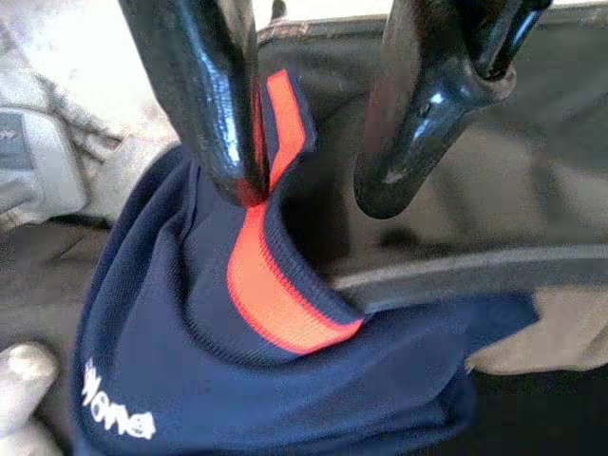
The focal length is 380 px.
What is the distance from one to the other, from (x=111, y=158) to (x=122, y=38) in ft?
0.785

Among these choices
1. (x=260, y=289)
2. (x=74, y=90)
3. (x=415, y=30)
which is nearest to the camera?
(x=415, y=30)

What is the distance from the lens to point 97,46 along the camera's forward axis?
0.678 metres

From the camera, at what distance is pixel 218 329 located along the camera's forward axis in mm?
96

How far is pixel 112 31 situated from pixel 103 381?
0.706 m

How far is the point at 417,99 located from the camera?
6.2 cm

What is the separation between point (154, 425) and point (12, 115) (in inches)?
32.33

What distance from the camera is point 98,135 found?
76.2 cm

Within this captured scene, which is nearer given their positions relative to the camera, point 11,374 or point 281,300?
point 281,300

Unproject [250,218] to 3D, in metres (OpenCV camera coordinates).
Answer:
(-0.013, -0.004, 0.088)

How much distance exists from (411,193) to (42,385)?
0.595m

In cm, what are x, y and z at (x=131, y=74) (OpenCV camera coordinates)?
(-32.2, -29.8, 69.7)

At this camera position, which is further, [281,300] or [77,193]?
[77,193]

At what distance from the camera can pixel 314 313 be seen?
0.084 m

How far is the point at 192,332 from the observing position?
0.107 m

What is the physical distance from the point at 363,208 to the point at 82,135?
83.9 cm

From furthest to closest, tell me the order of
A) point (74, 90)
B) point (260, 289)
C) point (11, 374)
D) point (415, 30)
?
point (74, 90) > point (11, 374) > point (260, 289) > point (415, 30)

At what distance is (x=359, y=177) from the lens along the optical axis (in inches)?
3.54

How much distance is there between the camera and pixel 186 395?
114 millimetres

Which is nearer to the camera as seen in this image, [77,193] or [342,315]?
[342,315]

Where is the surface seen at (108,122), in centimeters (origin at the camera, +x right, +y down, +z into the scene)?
(-39.0, -22.4, 74.7)

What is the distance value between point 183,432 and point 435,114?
12.2 centimetres

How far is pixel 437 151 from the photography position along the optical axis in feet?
0.227
